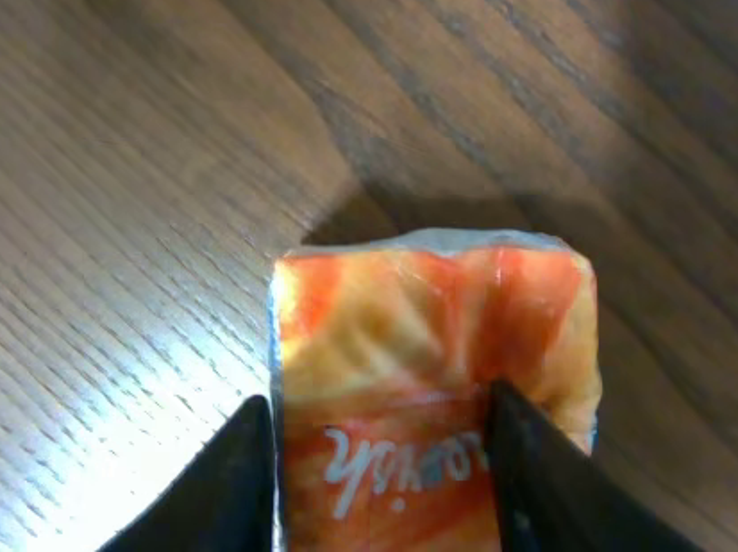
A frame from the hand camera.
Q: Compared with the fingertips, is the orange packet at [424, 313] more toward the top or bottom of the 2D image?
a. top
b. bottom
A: a
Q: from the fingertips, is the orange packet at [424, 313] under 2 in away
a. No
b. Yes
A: b
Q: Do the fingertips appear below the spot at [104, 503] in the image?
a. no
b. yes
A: a
